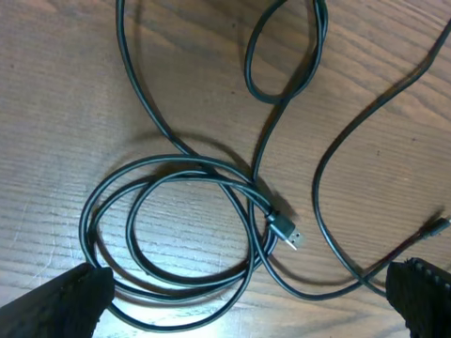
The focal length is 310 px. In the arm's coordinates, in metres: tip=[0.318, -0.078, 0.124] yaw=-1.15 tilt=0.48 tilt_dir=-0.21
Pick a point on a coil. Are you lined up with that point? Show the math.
Coil: pixel (172, 234)
Spot straight below the gripper: (194, 201)
Offset right in the picture ≈ -0.015 m
Offset up in the picture ≈ -0.024 m
Picture right, in the arm's axes = (cos(yaw), sin(yaw)) = (cos(-1.15), sin(-1.15)) = (0.408, -0.913)
Picture up, in the arm's axes = (-sin(yaw), cos(yaw)) = (0.913, 0.408)
Move = offset right * picture right + offset up * picture up = -0.015 * (0.408, -0.913) + (-0.024) * (0.913, 0.408) = (-0.028, 0.004) m
Goal = tip + move = (0.318, -0.078) + (-0.028, 0.004) = (0.290, -0.074) m
Length of the move = sqrt((-0.028)^2 + 0.004^2) = 0.028 m
Lined up (within 0.02 m)? 0.028 >= 0.02, so no
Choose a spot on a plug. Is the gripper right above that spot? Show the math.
Plug: pixel (287, 230)
Spot straight below the gripper: (194, 201)
Offset right in the picture ≈ 0.069 m
Offset up in the picture ≈ -0.023 m
Picture right, in the arm's axes = (cos(yaw), sin(yaw)) = (cos(-1.15), sin(-1.15)) = (0.408, -0.913)
Picture up, in the arm's axes = (-sin(yaw), cos(yaw)) = (0.913, 0.408)
Move = offset right * picture right + offset up * picture up = 0.069 * (0.408, -0.913) + (-0.023) * (0.913, 0.408) = (0.007, -0.072) m
Goal = tip + move = (0.318, -0.078) + (0.007, -0.072) = (0.325, -0.150) m
Length of the move = sqrt(0.007^2 + (-0.072)^2) = 0.072 m
Lined up (within 0.02 m)? 0.072 >= 0.02, so no
